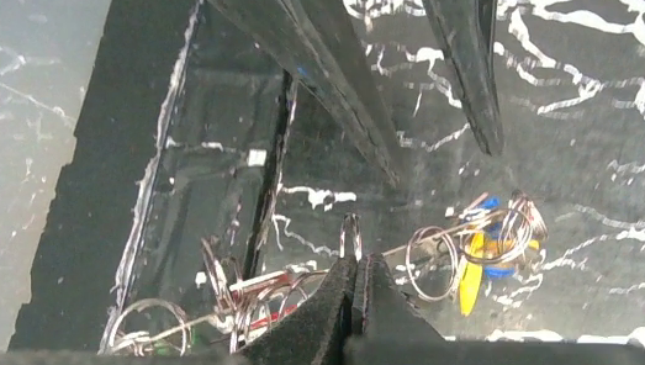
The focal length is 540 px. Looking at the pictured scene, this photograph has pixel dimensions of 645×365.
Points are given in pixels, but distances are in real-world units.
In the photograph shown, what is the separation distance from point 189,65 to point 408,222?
0.167 metres

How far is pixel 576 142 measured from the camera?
0.290 m

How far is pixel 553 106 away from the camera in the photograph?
0.978 feet

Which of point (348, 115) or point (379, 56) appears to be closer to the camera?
point (348, 115)

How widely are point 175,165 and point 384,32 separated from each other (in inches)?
5.81

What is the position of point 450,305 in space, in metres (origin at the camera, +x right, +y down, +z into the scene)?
(0.067, 0.064, 0.273)

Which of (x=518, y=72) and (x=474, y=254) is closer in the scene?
(x=474, y=254)

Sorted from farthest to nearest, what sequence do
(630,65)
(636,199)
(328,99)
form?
(630,65) > (636,199) > (328,99)

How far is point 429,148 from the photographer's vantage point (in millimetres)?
301

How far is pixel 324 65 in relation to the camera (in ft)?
0.448

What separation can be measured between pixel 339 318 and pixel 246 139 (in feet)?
0.765

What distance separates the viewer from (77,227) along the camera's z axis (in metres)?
0.317

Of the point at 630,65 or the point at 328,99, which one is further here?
the point at 630,65

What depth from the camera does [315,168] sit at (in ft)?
1.012

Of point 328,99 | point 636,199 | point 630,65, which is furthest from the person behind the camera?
point 630,65

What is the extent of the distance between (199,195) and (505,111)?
0.598 feet

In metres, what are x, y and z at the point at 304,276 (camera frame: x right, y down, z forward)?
(-0.009, 0.047, 0.269)

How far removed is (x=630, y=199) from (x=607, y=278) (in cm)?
4.7

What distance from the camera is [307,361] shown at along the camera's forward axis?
7.6cm

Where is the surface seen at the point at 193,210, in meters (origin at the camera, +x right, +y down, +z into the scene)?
(-0.072, 0.016, 0.313)

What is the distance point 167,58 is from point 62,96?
0.067 meters

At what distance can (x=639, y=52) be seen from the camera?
0.301m

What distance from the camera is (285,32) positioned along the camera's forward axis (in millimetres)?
132
